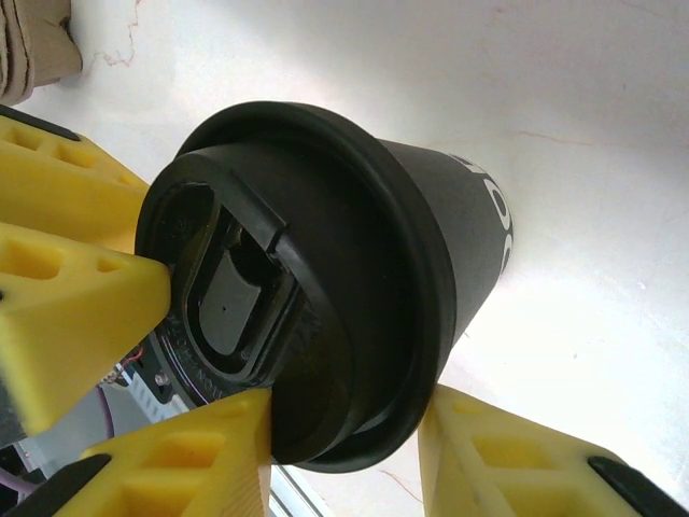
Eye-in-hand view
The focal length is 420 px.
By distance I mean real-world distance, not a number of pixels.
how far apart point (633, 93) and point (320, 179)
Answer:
0.123 m
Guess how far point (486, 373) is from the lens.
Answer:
0.192 m
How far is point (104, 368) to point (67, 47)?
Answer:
0.331 m
